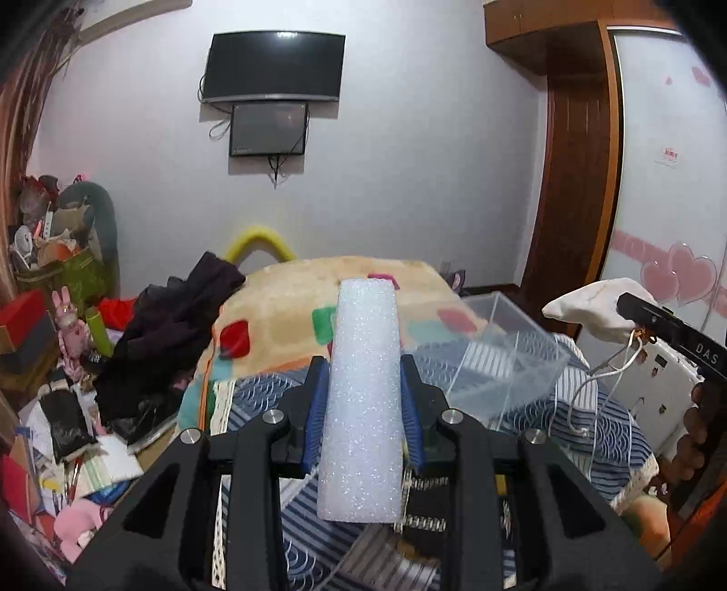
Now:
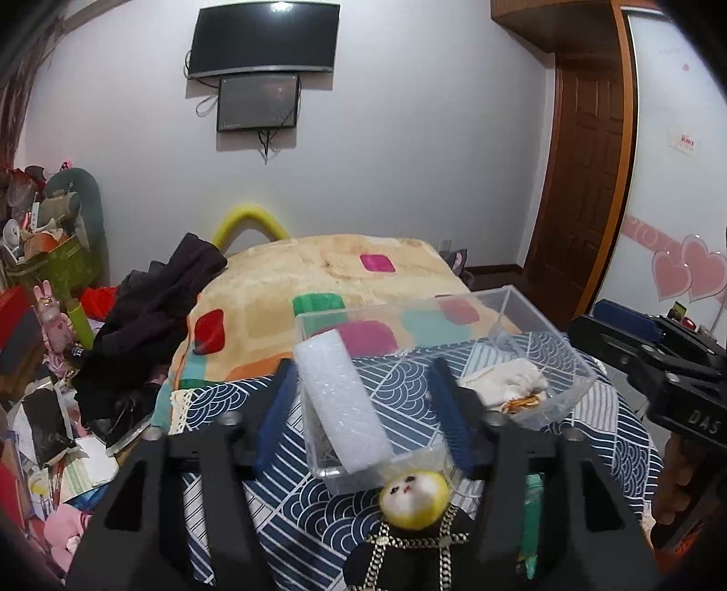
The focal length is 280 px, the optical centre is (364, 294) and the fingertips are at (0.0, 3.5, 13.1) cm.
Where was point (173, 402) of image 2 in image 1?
[215, 394]
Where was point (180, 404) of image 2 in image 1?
[223, 396]
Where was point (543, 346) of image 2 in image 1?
[529, 342]
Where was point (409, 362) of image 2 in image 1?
[417, 355]
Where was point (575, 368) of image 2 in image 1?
[556, 356]
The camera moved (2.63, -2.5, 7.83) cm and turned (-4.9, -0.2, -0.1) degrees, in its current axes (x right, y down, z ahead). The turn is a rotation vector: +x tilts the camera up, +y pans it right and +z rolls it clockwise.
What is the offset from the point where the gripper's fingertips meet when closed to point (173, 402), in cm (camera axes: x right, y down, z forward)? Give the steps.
Match in image 1: (215, 394)
Lens distortion: too large to triangulate
Depth by eye ≈ 24.9 cm
Right of the camera ≈ -22.0 cm
Down from the camera ≈ 12.5 cm
From the fingertips = (right, down, depth) - fingertips = (-22.0, 12.5, 24.9) - (0.0, 3.5, 13.1) = (-22.0, 9.0, 11.8) cm
Between the fingers? no
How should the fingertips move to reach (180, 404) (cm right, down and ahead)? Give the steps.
Match in image 1: (223, 396)
Lens distortion: too large to triangulate
Depth by eye ≈ 24.4 cm
Right of the camera ≈ -20.4 cm
Down from the camera ≈ 12.3 cm
From the fingertips = (right, down, depth) - fingertips = (-20.4, 12.3, 24.4) - (0.0, 3.5, 13.1) = (-20.4, 8.8, 11.3) cm
Between the fingers? no
